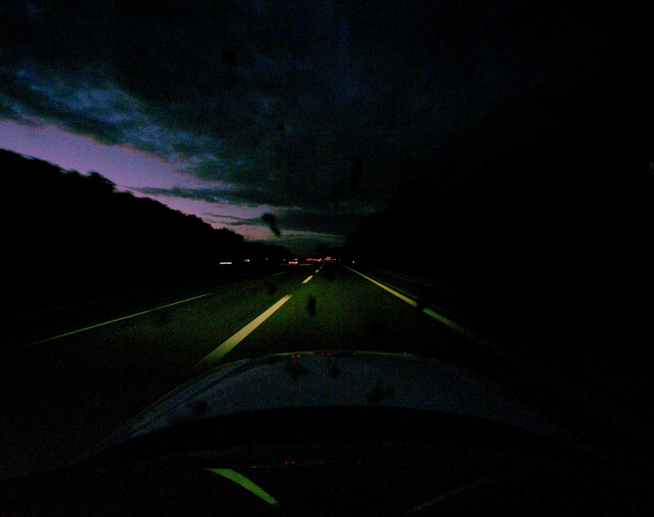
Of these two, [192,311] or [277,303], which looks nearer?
[192,311]

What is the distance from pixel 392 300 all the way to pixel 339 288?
408 cm

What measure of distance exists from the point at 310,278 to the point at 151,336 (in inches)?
559

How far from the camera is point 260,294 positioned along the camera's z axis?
10715mm

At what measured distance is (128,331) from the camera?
5.40 m

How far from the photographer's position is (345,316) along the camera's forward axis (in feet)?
21.1

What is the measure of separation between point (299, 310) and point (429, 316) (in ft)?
11.9

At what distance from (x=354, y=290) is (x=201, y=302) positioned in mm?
6519

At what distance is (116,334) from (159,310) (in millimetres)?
2680

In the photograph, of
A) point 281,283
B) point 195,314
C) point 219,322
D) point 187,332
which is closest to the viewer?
point 187,332

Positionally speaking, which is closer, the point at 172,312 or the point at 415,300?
the point at 172,312

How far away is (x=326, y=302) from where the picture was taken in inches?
343

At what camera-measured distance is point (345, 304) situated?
8.14 m

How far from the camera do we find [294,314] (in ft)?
22.3

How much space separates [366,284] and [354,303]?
6.15m

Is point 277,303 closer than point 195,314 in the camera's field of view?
No

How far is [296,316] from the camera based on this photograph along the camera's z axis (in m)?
6.52

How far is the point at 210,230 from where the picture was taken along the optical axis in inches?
3144

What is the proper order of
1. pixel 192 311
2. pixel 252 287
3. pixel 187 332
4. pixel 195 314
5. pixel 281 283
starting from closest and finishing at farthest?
pixel 187 332 → pixel 195 314 → pixel 192 311 → pixel 252 287 → pixel 281 283

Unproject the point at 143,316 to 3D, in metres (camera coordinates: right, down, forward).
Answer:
(-5.22, 1.63, 6.81)

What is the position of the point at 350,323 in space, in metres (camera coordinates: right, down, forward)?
(0.45, 1.54, 5.77)

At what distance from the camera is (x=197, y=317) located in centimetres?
663

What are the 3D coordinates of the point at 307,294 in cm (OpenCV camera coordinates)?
(-105, 160, 1065)
